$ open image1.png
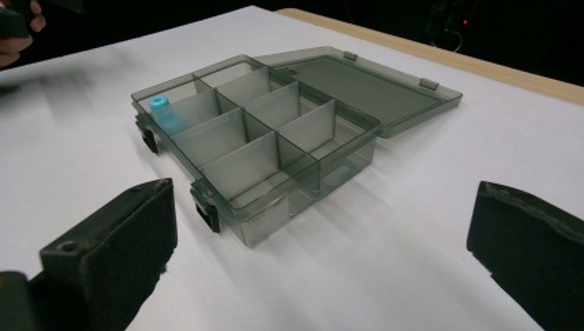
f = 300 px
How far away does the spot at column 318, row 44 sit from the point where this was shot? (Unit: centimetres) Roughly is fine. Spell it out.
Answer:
Forty-six centimetres
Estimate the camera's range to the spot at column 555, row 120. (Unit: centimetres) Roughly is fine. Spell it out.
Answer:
Twenty-seven centimetres
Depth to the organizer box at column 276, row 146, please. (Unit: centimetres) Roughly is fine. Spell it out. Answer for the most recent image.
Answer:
Twenty-three centimetres
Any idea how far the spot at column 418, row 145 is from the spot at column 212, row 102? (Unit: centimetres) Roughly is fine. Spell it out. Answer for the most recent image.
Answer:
Nineteen centimetres
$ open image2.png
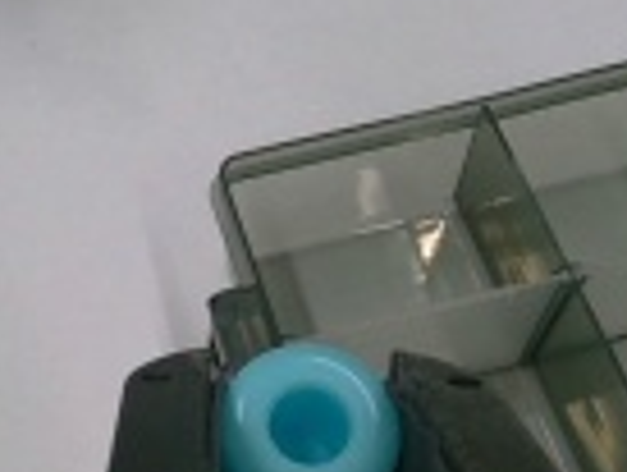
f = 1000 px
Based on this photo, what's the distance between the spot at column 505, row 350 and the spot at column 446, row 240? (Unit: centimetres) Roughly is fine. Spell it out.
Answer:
Four centimetres
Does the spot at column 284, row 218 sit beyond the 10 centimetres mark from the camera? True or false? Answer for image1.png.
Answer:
True
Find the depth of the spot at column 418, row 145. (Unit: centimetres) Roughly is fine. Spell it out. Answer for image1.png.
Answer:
Twenty-seven centimetres
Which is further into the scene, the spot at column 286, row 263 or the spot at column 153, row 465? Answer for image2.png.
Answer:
The spot at column 286, row 263
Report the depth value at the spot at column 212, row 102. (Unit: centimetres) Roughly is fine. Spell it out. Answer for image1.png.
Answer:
Twenty-nine centimetres
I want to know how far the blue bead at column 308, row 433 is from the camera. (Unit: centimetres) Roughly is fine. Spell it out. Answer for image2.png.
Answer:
Ten centimetres
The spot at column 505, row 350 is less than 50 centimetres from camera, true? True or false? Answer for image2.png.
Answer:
True
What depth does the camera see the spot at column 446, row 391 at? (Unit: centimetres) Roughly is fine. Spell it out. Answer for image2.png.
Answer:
Ten centimetres
